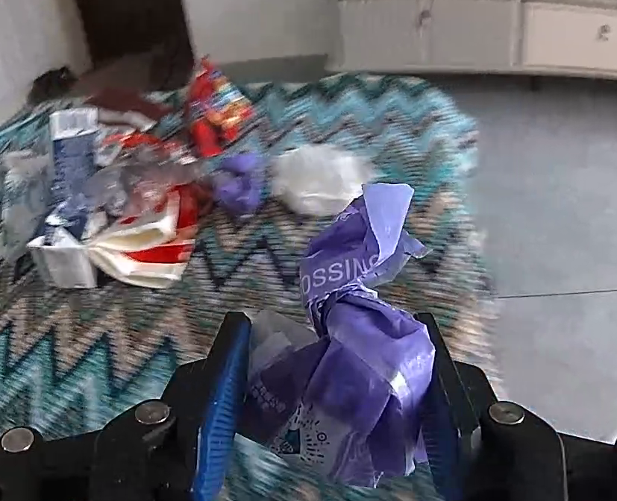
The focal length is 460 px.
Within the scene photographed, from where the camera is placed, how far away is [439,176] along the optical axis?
33.9cm

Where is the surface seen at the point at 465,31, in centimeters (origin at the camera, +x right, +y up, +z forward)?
(49.7, 68.6, 127.9)

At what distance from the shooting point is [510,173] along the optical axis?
3.649 feet

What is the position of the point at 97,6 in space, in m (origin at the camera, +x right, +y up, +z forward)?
(-1.272, 1.406, 2.236)

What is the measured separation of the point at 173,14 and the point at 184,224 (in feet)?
7.761

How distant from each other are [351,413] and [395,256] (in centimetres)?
4.8

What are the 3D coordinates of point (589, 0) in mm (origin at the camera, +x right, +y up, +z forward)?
(911, 793, 1123)

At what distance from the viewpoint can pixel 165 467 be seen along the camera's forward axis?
0.069 metres

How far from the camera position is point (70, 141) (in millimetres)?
301

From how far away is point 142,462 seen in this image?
66mm

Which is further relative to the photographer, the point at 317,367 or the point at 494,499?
the point at 317,367

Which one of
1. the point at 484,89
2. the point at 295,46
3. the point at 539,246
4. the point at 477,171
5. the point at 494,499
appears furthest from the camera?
the point at 295,46

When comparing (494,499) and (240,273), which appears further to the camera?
(240,273)

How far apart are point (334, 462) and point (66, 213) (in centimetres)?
24.3

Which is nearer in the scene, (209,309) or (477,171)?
(209,309)

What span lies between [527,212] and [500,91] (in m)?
0.694

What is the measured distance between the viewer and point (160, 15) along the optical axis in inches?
87.85

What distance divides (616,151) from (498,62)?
49.0 centimetres

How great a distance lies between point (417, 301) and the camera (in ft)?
0.825

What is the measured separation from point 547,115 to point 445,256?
1325 mm

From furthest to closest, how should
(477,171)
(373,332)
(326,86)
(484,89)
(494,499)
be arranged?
(484,89)
(477,171)
(326,86)
(373,332)
(494,499)

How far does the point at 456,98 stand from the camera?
144.8 cm

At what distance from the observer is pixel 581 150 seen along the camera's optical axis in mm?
1153
